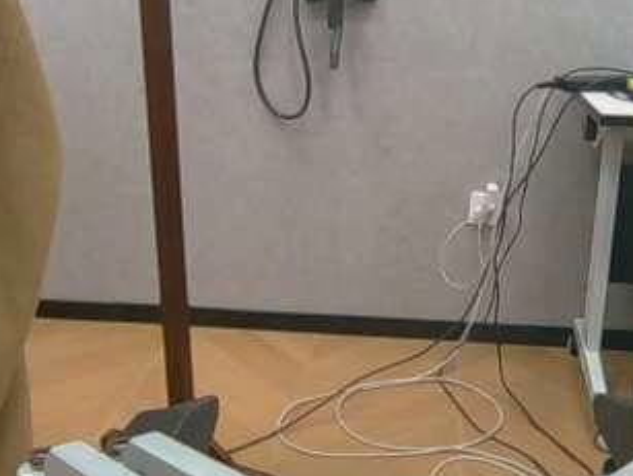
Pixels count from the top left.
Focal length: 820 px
> Tell which is farther away: the rack post at (153, 52) or pixel (623, 170). Answer in a sentence.
It's pixel (623, 170).
> distance camera pixel (425, 277)
Roughly is fine. Tell me briefly.
Roughly 7 ft from the viewpoint.
> How far is pixel (351, 411) from me, looking through this camera? Roughly is fine. Answer in a sentence.
Its depth is about 6 ft.
> Estimate the true distance between pixel (351, 411) and the rack post at (153, 52). Roughly is fine. Tell me briefly.
approx 3 ft
> Is pixel (574, 198) in excess of 2.9 ft from the lens? Reply YES or NO.
YES
> What's the range from the camera to pixel (471, 318)? Roughly is fine. Tell me briefly.
7 ft, roughly.
> How far from the camera would you say pixel (73, 155) is? Roughly is fine. Tell me briefly.
Roughly 7 ft.
> Could you check if pixel (489, 31) is closer to the camera than 3 ft? Reply YES or NO.
NO
